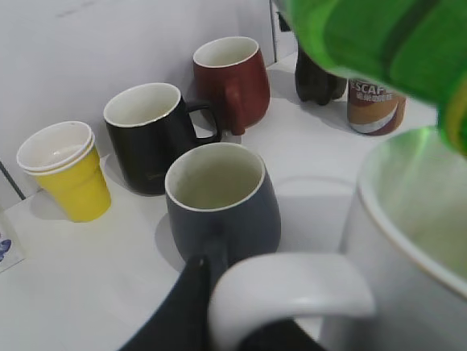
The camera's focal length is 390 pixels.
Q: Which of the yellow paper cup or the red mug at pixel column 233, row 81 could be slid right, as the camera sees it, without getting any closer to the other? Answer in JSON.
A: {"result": "the red mug"}
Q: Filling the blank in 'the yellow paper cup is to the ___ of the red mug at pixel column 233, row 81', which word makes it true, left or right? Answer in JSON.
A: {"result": "left"}
